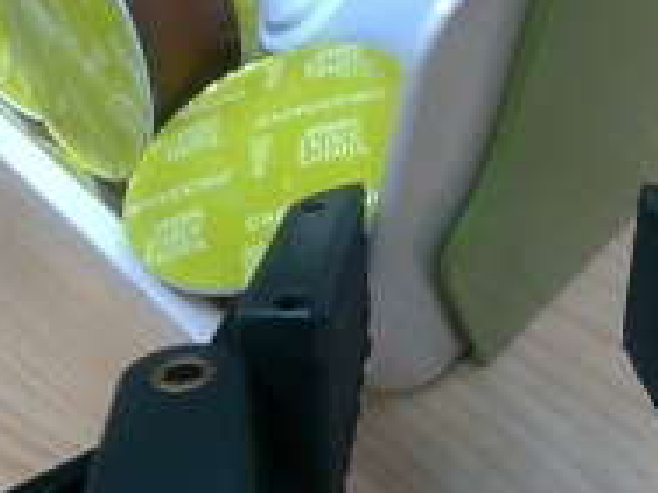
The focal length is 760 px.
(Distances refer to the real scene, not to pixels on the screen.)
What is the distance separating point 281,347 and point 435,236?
0.152 feet

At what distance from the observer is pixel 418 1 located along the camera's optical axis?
0.442 ft

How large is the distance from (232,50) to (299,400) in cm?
9.3

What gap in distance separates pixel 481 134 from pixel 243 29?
0.067 meters

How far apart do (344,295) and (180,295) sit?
1.37 inches

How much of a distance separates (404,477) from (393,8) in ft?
0.329

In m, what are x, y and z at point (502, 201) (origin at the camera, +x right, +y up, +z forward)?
(0.030, 0.008, 0.126)

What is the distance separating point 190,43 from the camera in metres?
0.134

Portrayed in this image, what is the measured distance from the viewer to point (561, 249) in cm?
17.6

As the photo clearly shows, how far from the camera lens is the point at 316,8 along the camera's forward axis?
0.136 meters

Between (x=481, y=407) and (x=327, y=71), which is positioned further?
(x=481, y=407)

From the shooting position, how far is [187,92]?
136 mm

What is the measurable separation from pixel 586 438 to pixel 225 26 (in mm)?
122

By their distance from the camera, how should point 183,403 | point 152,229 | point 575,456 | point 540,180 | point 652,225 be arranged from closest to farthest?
point 183,403 → point 652,225 → point 152,229 → point 540,180 → point 575,456

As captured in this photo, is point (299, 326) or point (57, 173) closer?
point (299, 326)

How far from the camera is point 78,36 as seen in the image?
0.440 feet

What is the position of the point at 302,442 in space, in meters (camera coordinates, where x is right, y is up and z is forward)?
(-0.002, -0.019, 0.074)

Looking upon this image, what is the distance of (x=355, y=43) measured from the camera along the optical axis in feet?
0.413

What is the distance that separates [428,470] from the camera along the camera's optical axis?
6.72 inches

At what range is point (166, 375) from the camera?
7.0 centimetres

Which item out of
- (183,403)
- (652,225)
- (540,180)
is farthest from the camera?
(540,180)

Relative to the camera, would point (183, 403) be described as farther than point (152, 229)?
No

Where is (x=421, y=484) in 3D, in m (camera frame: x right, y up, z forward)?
(0.021, -0.052, 0.169)
